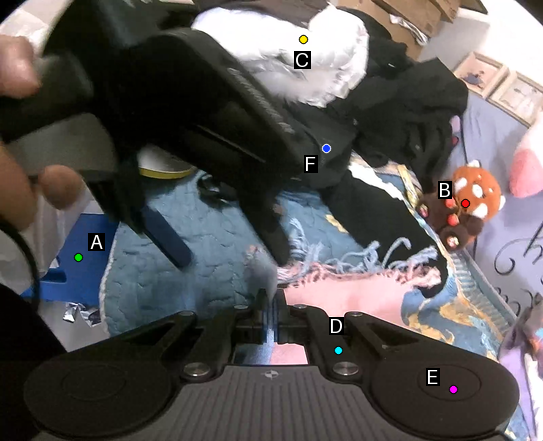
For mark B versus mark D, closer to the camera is mark D.
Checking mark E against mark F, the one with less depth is mark E.
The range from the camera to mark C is 33.1 centimeters.
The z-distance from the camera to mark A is 33.8 centimeters.
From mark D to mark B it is 58.3 centimeters.
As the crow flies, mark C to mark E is 47.1 centimeters.
